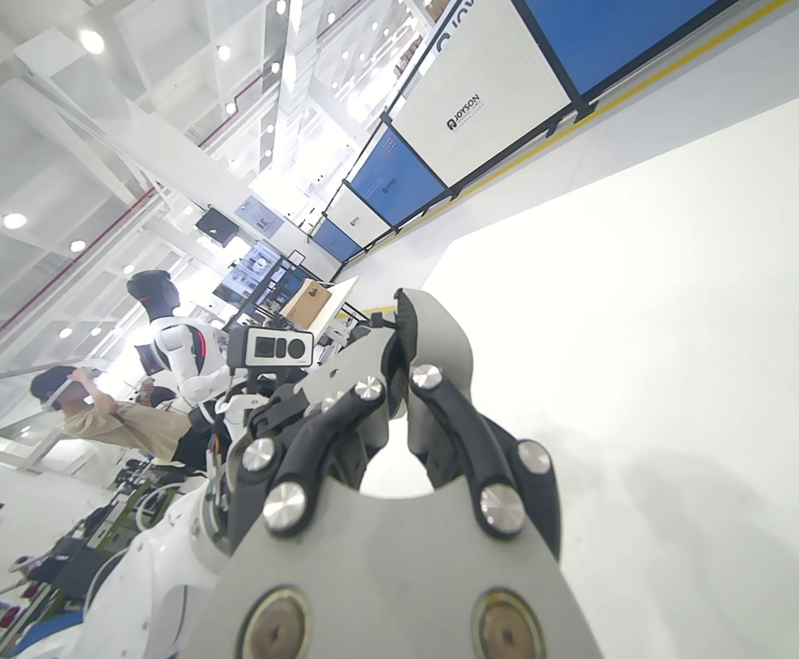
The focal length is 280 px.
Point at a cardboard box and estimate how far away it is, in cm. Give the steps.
Position in the image: (303, 307)
Endpoints: (292, 322), (321, 285)
Span in the image = sqrt((321 - 292)**2 + (322 - 285)**2) = 47 px
Real span ~ 30.3 cm
Depth = focal length * real span / span in the image = 280 * 30.3 / 47 = 180.5 cm
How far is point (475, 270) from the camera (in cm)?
53.5
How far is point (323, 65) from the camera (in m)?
4.600
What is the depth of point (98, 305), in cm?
408.1
